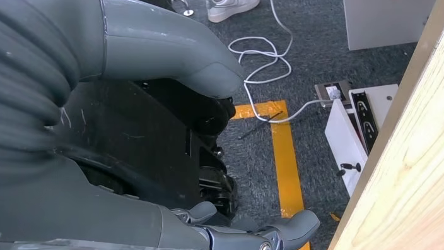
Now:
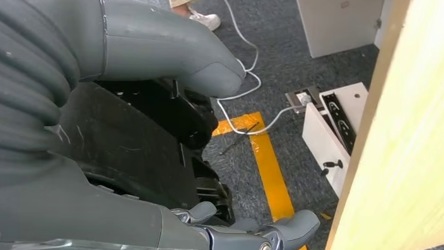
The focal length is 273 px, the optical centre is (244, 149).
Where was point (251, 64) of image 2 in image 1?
[284, 50]
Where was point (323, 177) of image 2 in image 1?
[339, 177]
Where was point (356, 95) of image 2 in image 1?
[388, 97]
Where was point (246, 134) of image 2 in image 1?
[268, 121]
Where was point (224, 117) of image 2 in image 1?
[248, 101]
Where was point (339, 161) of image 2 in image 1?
[358, 164]
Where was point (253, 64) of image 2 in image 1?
[286, 50]
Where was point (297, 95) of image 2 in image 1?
[326, 88]
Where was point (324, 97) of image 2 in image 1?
[353, 95]
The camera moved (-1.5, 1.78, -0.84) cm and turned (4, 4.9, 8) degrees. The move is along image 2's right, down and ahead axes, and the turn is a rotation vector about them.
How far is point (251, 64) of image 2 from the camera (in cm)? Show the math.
In image 1: (284, 50)
Lens distortion: small
Without the rotation = (284, 50) rotated by (-4, -4.9, -8) degrees = (247, 69)
Disparity in y = 69 - 64 = 5 px, too small to triangulate
Depth ~ 115.7 cm
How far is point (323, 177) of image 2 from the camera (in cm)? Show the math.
In image 1: (339, 177)
Lens distortion: small
Without the rotation = (339, 177) rotated by (-4, -4.9, -8) degrees = (318, 184)
Disparity in y = 184 - 177 = 7 px, too small to triangulate
Depth ~ 78.7 cm
